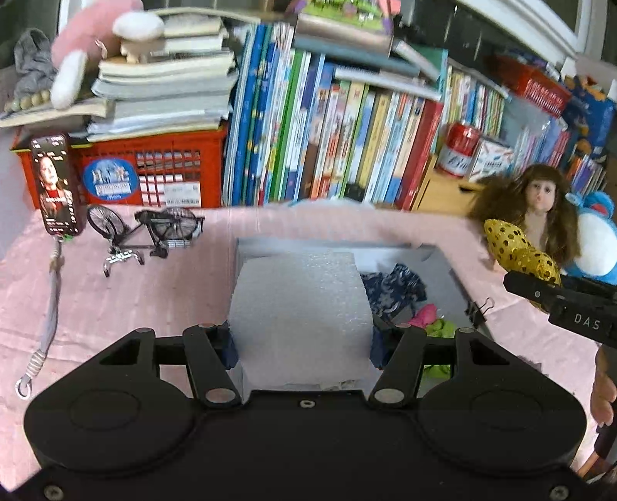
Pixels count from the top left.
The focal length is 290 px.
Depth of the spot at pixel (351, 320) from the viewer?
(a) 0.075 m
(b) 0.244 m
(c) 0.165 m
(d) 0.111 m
(d)

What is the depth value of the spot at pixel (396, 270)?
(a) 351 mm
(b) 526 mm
(a)

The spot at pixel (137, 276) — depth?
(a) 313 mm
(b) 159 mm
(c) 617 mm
(a)

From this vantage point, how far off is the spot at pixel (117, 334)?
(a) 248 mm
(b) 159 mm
(a)

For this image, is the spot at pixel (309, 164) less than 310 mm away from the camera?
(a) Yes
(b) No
(b)

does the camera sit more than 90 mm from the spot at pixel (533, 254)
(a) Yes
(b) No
(a)

